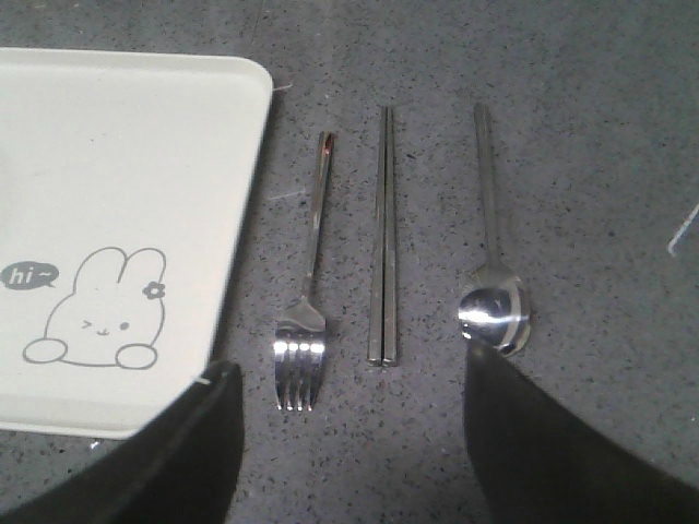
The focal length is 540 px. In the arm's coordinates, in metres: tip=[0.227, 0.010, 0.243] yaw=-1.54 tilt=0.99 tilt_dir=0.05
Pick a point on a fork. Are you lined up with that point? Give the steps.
Fork: at (299, 335)
Spot straight below the gripper: (375, 517)
Offset right in the picture ≈ -0.034 m
Offset up in the picture ≈ 0.082 m
Picture right, in the arm's axes = (cos(yaw), sin(yaw)) = (cos(-1.54), sin(-1.54)) = (0.031, -1.000)
Picture up, in the arm's axes = (-sin(yaw), cos(yaw)) = (1.000, 0.031)
Move = offset right × picture right + offset up × picture up = -0.034 × (0.031, -1.000) + 0.082 × (1.000, 0.031) = (0.081, 0.037) m
Goal = tip + move = (0.227, 0.010) + (0.081, 0.037) = (0.308, 0.047) m
Distance to move = √(0.081² + 0.037²) = 0.089 m
Lined up (within 0.02 m)? 0.089 ≥ 0.02, so no
